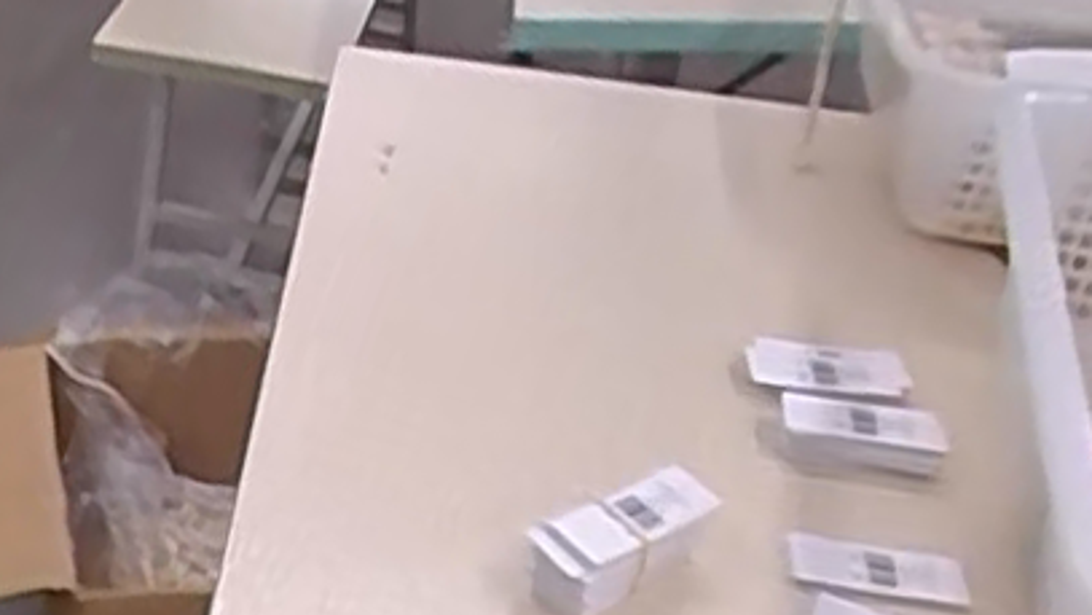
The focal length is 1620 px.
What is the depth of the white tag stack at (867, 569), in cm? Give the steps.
Opposite edges: (786, 555), (967, 585)
Real size ~ 8.7 cm
Size in pixels = sqrt((967 - 786)**2 + (585 - 555)**2) = 183 px
Distance from the camera = focal length * real size / size in pixels = 1620 * 8.7 / 183 = 77.0 cm
